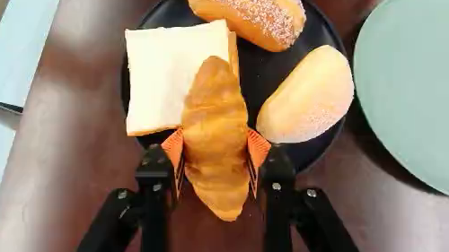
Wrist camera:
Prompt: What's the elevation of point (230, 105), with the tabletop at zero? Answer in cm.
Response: Its height is 8 centimeters.

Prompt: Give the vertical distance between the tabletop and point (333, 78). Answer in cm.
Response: It's 6 centimeters up.

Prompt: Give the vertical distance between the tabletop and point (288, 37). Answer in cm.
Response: It's 4 centimeters up.

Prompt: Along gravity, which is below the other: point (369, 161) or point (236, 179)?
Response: Point (369, 161) is lower.

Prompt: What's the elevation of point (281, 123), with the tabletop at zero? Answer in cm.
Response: It's 5 centimeters up.

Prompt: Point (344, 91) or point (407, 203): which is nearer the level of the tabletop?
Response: Point (407, 203) is lower.

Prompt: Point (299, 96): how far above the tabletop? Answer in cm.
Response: Its height is 5 centimeters.

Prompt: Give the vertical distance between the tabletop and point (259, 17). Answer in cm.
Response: It's 5 centimeters up.

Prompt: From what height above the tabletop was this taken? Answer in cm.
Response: The camera is at 24 centimeters.

